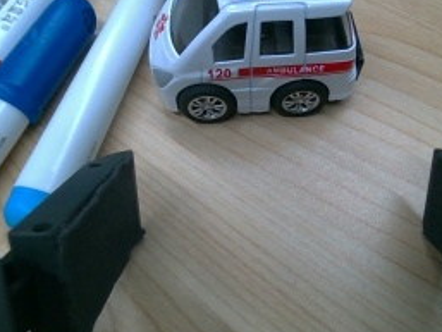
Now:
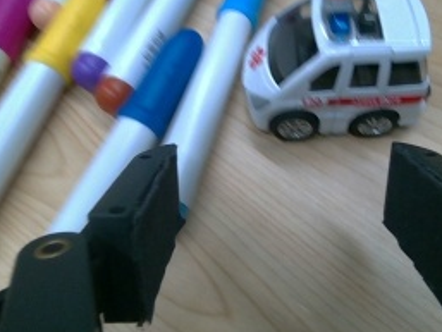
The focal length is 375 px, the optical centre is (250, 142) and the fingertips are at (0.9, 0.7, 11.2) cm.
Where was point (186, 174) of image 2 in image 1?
[68, 164]
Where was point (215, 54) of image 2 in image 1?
[117, 24]
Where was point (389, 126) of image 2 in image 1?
[318, 101]
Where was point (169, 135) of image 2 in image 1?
[52, 116]
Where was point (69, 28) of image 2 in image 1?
out of view
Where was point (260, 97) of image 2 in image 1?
[161, 69]
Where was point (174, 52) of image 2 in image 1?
[54, 19]
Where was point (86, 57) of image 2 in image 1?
out of view
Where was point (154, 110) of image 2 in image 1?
[24, 86]
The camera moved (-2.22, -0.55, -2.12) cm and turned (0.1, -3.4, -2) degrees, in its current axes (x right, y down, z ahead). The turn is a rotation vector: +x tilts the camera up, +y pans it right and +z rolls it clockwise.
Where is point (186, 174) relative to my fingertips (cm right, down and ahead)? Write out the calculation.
Match in image 1: (68, 164)
Lens distortion: small
Corrected for the turn = (68, 164) rotated by (-0.1, 3.4, 2) degrees = (94, 158)
Shift in x = 94 - 186 = -92 px
Pixels from centre = 94 - 250 = -156 px
Depth = (focal length × move right - pixels from centre × move ahead) / shift = (375 × (-2.22) - (-156) × (-2.12)) / (-92) = (-832.5 - 330.72) / (-92) = -1163.22 / (-92) = 12.6 cm
Right of the camera = (x - centre x) × depth / focal length = (186 - 250) × 12.6 / 375 = -2.2 cm
Down from the camera = (y - centre y) × depth / focal length = (174 - 142) × 12.6 / 375 = 1.1 cm
Offset = (right, down, depth) - fingertips = (-2.2, 1.1, 12.6) - (0.9, 0.7, 11.2) = (-3.1, 0.4, 1.4) cm
Is that point where the fingertips would close? maybe
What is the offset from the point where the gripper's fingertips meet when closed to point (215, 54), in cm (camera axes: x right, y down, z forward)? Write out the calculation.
Match in image 1: (117, 24)
Lens distortion: small
Corrected for the turn = (117, 24) rotated by (-0.1, 3.4, 2) degrees = (146, 23)
Shift in x = 146 - 215 = -69 px
Pixels from centre = 146 - 250 = -104 px
Depth = (focal length × move right - pixels from centre × move ahead) / shift = (375 × (-2.22) - (-104) × (-2.12)) / (-69) = (-832.5 - 220.48) / (-69) = -1052.98 / (-69) = 15.3 cm
Right of the camera = (x - centre x) × depth / focal length = (215 - 250) × 15.3 / 375 = -1.4 cm
Down from the camera = (y - centre y) × depth / focal length = (54 - 142) × 15.3 / 375 = -3.6 cm
Offset = (right, down, depth) - fingertips = (-1.4, -3.6, 15.3) - (0.9, 0.7, 11.2) = (-2.3, -4.3, 4.1) cm
Is that point where the fingertips would close? no
